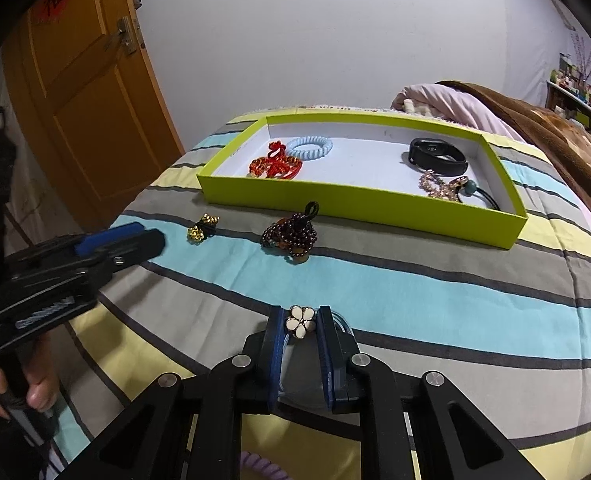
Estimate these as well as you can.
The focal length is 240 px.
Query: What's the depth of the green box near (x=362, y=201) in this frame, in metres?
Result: 0.160 m.
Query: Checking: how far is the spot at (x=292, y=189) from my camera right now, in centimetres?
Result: 17.5 cm.
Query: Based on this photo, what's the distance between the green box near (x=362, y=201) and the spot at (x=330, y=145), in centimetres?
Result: 11.6 cm.
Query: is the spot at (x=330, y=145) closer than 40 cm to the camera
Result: Yes.
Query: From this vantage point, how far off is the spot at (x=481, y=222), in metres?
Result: 0.131 m.
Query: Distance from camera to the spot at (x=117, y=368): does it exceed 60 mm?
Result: Yes.
